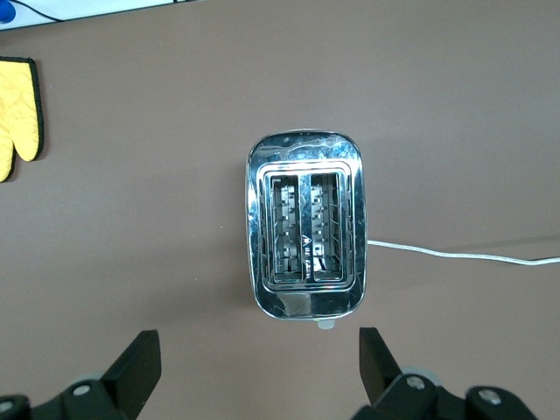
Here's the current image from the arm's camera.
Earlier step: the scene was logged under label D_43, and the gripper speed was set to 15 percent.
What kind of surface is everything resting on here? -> Everything rests on a plain, smooth greyish-brown surface.
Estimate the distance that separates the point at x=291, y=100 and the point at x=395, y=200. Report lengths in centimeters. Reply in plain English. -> Taking depth into account, the point at x=291, y=100 and the point at x=395, y=200 are 25.9 centimeters apart.
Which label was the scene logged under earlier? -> D_43
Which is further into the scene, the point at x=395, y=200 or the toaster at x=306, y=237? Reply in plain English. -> Comparing the point at x=395, y=200 with the toaster at x=306, y=237, the object at greater depth is the point at x=395, y=200.
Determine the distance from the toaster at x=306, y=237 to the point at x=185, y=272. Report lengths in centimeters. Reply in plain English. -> Measured in 3D, the distance from the toaster at x=306, y=237 to the point at x=185, y=272 is 29.6 centimeters.
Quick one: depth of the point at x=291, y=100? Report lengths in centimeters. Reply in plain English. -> The camera's distance to the point at x=291, y=100 comes out to 60.1 centimeters.
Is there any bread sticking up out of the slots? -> No, the slots look empty.
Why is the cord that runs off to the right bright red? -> It isn't red; the cord is white.
